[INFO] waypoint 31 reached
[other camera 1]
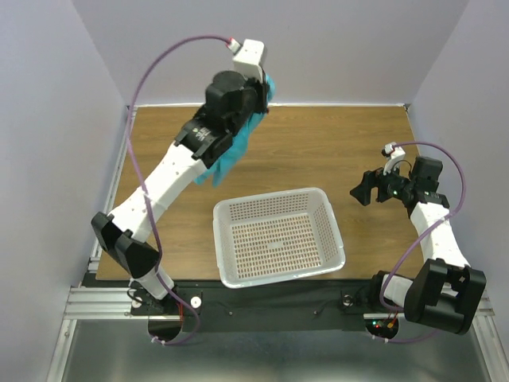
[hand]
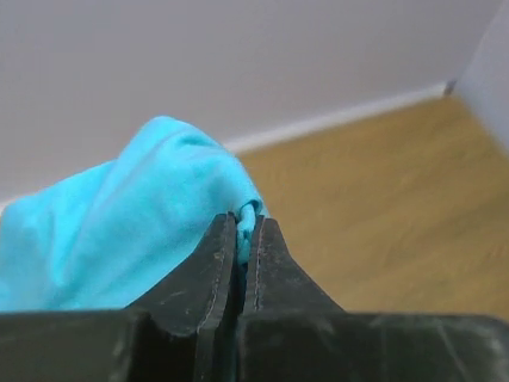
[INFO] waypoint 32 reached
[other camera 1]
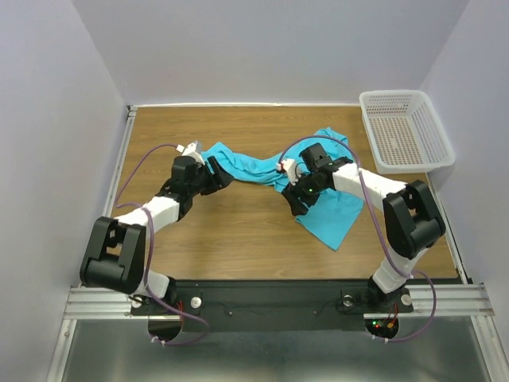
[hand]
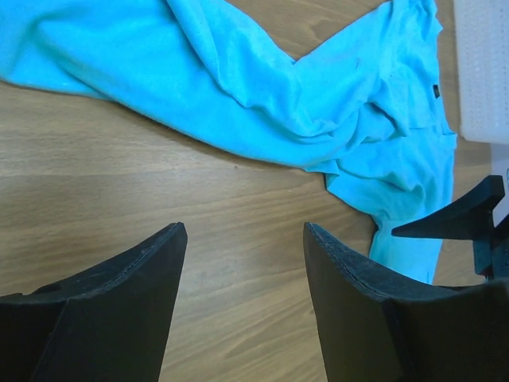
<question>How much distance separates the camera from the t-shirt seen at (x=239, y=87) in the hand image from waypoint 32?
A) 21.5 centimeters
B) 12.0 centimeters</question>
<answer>A</answer>
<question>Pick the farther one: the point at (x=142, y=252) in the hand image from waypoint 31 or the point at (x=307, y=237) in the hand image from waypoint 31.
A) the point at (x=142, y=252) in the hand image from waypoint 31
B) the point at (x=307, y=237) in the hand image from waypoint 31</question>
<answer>B</answer>
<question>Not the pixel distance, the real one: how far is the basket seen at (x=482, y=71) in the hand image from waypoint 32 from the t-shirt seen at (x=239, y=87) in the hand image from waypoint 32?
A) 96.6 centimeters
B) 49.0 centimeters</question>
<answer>B</answer>
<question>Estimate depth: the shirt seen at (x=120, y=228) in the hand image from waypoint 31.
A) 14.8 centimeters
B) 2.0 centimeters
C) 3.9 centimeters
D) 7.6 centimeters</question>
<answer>A</answer>
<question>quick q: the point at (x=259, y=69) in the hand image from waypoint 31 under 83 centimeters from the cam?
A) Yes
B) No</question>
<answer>A</answer>
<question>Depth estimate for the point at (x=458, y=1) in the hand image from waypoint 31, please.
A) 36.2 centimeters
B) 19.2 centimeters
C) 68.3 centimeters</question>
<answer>C</answer>
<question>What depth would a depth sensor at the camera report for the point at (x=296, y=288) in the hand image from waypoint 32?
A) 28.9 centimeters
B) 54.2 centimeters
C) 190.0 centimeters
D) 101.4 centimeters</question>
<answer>A</answer>
